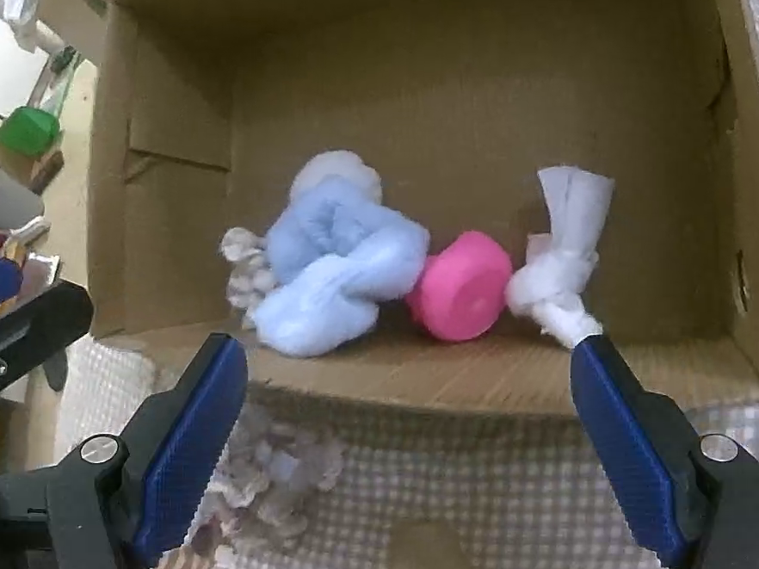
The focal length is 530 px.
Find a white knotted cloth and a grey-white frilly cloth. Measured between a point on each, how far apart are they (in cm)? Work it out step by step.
White knotted cloth: pixel (564, 256), depth ≈ 20.8 cm
Grey-white frilly cloth: pixel (245, 269), depth ≈ 27.1 cm
Gap across the image ≈ 15.0 cm
Depth gap = 27.1 − 20.8 = 6.3 cm
Total distance = √(gap across the image² + depth gap²) = √(15.0² + 6.3²) = 16.3 cm
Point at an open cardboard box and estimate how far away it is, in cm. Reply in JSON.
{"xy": [753, 144], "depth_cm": 12.9}
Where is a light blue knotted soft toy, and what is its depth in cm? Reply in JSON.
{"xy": [331, 264], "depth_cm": 20.5}
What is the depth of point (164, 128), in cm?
27.3
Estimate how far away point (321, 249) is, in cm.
22.6
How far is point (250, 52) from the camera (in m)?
0.32
